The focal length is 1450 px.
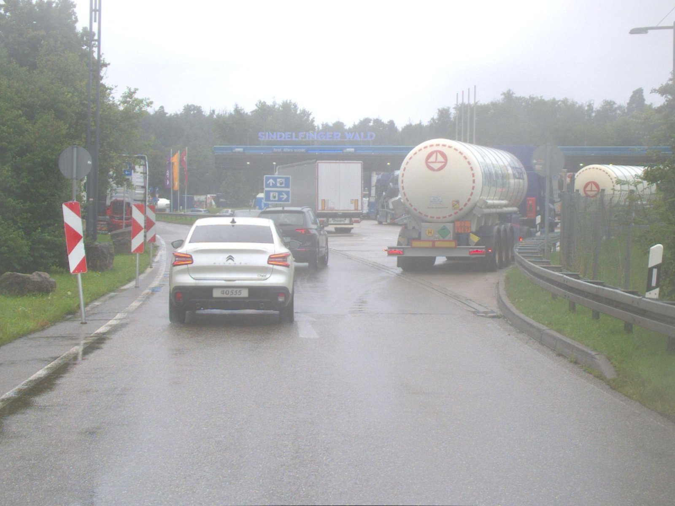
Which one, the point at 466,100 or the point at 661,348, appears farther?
the point at 466,100

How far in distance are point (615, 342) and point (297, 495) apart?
8.66 metres

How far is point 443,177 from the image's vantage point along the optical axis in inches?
1384

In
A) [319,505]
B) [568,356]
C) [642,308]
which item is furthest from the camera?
[568,356]

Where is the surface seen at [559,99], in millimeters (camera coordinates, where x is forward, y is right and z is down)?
(34825, 5355, -3686)

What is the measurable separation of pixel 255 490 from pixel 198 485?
1.16 feet

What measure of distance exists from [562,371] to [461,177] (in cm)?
2032

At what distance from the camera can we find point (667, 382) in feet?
43.8

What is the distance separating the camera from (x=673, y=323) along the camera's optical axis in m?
14.6

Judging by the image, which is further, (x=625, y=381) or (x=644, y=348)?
(x=644, y=348)

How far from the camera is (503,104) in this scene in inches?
1377

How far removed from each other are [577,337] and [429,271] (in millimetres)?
17815

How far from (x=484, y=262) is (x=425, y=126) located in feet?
11.8

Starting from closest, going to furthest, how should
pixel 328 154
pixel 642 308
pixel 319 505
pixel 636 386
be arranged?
pixel 319 505
pixel 636 386
pixel 642 308
pixel 328 154

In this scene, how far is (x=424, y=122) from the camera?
116ft

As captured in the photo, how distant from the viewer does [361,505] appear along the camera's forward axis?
25.7ft

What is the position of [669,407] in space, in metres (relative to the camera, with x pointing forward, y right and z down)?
(12.42, 2.86, 1.32)

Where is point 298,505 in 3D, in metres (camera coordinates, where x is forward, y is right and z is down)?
(7.94, -0.21, 1.38)

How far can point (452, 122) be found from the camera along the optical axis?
115 feet

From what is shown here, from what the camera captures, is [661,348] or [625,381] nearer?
[625,381]

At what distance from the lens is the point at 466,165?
115ft

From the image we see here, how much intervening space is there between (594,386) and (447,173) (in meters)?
20.7

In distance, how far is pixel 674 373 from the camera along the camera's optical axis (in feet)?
46.0
